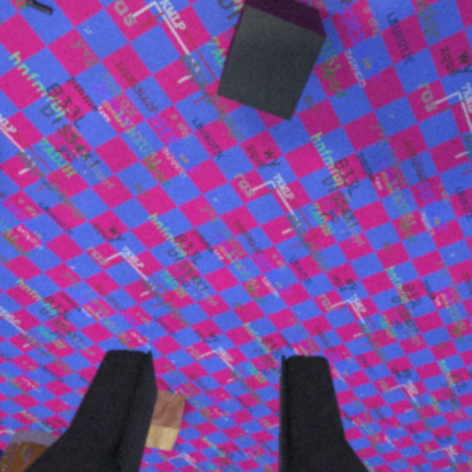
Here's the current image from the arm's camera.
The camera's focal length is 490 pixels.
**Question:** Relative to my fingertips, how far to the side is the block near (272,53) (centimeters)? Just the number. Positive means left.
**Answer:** -0.9

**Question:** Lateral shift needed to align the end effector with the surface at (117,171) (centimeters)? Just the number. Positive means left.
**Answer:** 11.3

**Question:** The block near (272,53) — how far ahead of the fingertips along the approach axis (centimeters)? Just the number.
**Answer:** 20.7

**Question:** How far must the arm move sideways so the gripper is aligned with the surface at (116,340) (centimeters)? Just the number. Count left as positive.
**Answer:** 15.3

